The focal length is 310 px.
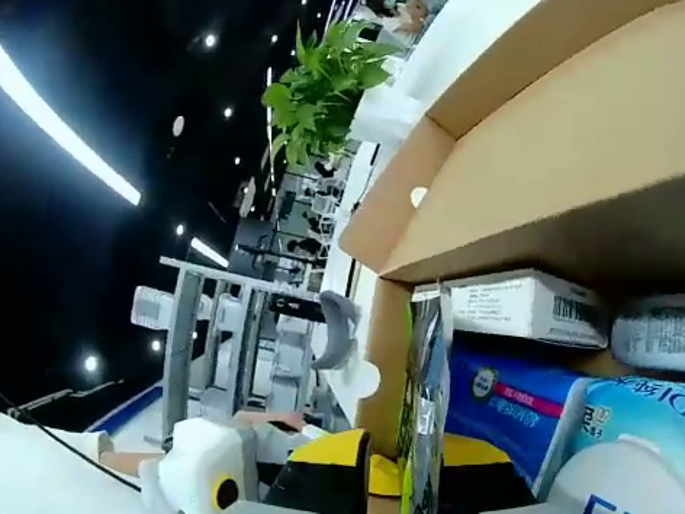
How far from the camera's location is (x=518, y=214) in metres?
0.085

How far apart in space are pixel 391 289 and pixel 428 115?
0.159 metres

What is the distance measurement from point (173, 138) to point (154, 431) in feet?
9.205

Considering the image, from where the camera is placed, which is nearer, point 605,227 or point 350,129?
point 605,227

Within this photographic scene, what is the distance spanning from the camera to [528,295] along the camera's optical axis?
99 mm

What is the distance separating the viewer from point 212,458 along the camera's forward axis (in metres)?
0.135

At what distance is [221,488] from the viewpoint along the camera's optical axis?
0.420 feet

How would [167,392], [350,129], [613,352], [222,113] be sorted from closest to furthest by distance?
1. [613,352]
2. [350,129]
3. [167,392]
4. [222,113]

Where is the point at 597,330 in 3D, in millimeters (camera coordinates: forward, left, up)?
(97, -110, -29)

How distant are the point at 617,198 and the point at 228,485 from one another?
0.705 ft

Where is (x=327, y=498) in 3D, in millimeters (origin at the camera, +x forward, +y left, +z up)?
(60, 6, -60)

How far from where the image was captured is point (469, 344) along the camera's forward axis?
0.142 meters

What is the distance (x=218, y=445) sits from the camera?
146mm

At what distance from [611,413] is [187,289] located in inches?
96.01

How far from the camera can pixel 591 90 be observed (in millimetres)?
81

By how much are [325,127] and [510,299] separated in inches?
22.96

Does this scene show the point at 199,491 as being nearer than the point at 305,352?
Yes

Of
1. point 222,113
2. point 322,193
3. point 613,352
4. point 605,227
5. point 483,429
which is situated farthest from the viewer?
point 322,193

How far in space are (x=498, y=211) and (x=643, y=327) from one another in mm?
72

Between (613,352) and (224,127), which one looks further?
(224,127)

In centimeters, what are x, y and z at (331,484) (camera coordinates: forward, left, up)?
(6.6, 0.5, -6.0)

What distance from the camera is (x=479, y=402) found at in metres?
0.115

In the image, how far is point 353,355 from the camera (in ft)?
1.960
